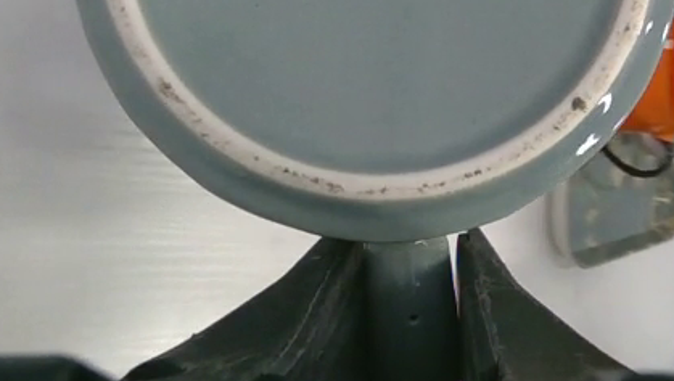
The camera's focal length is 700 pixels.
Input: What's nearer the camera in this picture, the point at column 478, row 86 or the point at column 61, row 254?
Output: The point at column 478, row 86
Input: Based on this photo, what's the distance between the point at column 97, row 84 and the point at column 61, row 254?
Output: About 6.0 centimetres
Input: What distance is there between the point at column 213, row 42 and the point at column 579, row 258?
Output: About 50.0 centimetres
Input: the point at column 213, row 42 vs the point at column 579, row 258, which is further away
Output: The point at column 579, row 258
